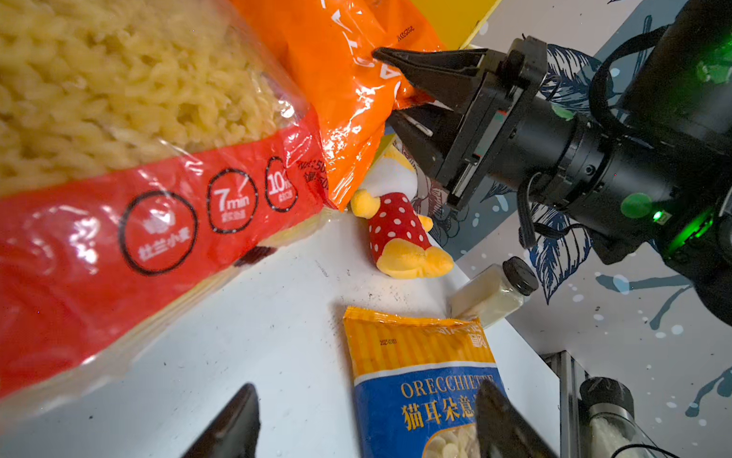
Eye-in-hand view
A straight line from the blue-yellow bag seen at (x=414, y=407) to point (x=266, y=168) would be 9 inches long.
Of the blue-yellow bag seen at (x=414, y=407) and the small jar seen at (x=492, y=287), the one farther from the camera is the small jar.
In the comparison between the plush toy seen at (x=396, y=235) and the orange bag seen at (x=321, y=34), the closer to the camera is the orange bag.
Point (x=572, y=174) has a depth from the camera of 7 inches.
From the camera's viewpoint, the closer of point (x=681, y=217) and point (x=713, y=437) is point (x=681, y=217).
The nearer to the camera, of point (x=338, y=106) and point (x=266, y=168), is point (x=266, y=168).
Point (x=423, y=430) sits 10 inches from the camera.
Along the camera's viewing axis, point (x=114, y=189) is 3 inches out.
